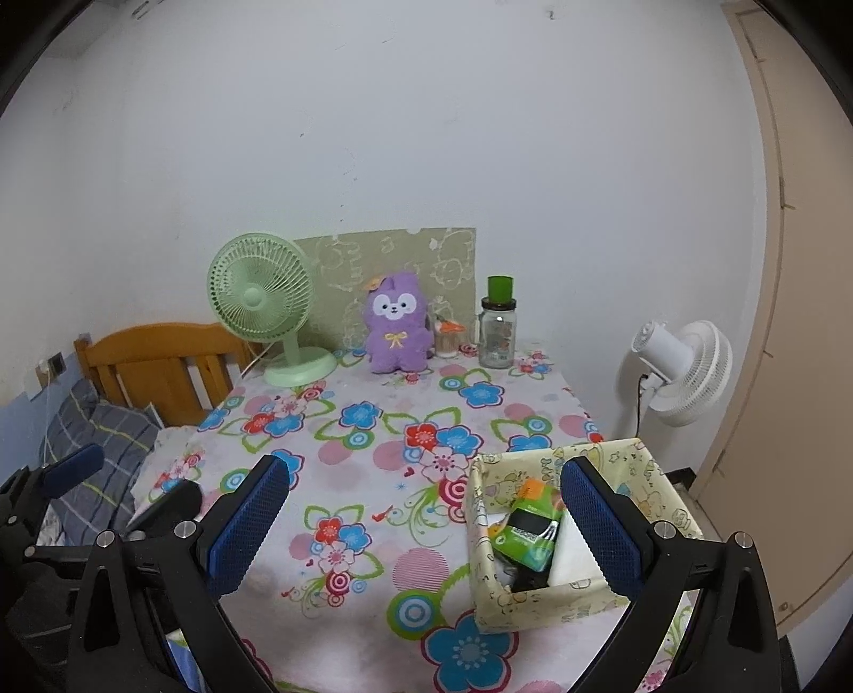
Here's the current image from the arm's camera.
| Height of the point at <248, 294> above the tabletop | 21.4 cm. |
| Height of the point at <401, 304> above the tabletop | 12.8 cm. |
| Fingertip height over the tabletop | 22.7 cm. |
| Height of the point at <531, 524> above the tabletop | 8.6 cm. |
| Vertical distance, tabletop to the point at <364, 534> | 0.0 cm. |
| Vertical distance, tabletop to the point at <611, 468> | 6.7 cm. |
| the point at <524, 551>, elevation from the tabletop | 7.4 cm. |
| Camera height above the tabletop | 31.8 cm. |
